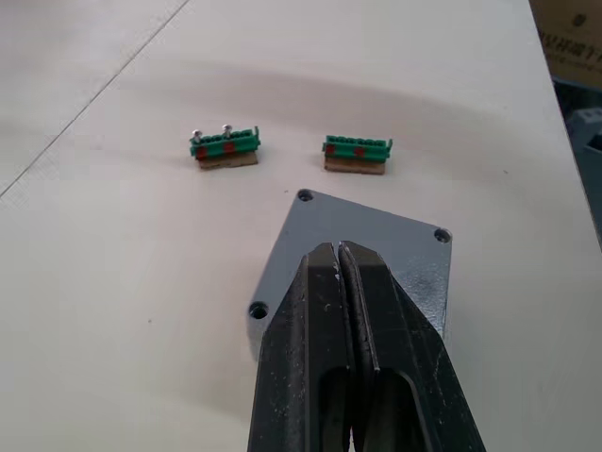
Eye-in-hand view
Is the camera closer to the spot at pixel x=166, y=155 than to the spot at pixel x=145, y=332? Return JSON. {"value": false}
From the viewpoint of this shot, is the spot at pixel x=577, y=177 under 20 centimeters away? Return JSON. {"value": false}
Let me know the depth of the spot at pixel x=84, y=178. Give it in cm. Return JSON. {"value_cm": 25.0}
What's the range from the camera to the spot at pixel x=560, y=173 (cm)? Return JSON. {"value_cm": 29.4}
